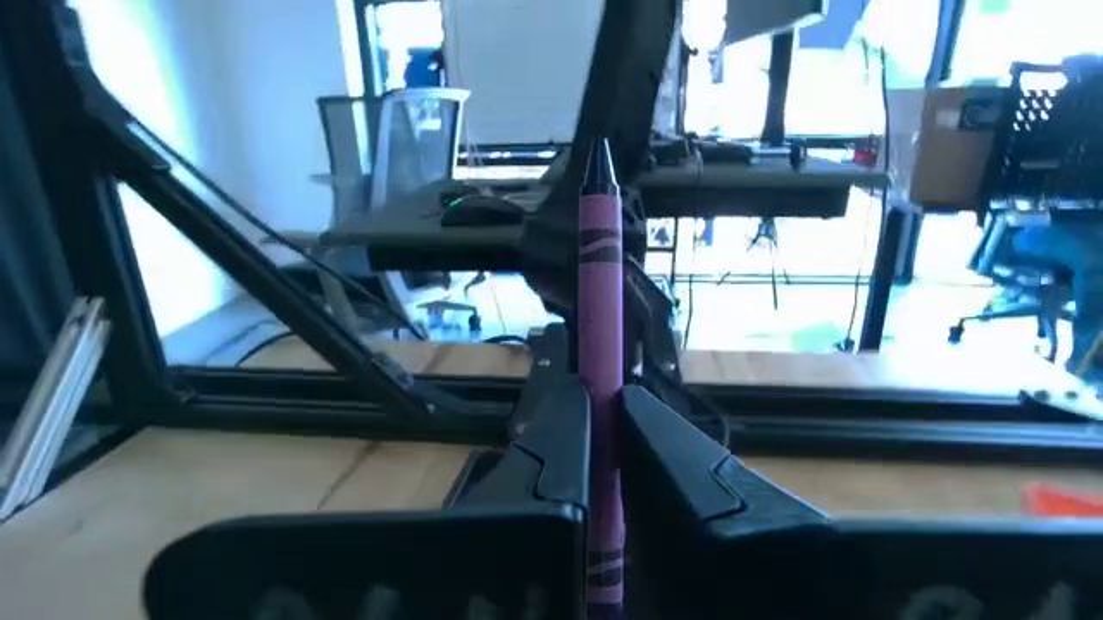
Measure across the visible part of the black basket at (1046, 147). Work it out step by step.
Actual span ≈ 40.6 cm
Edges: (1044, 66), (1044, 205)
Apparent span = 205 − 66 = 139 px
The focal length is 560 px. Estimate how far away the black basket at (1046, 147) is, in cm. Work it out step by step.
Distance = focal length × actual span / apparent span = 560 × 40.6 / 139 = 163.6 cm
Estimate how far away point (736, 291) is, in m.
3.222
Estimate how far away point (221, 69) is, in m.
2.772
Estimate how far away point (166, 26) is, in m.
2.608
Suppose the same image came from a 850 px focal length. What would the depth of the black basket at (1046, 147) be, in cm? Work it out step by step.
Distance = focal length × actual span / apparent span = 850 × 40.6 / 139 = 248.3 cm
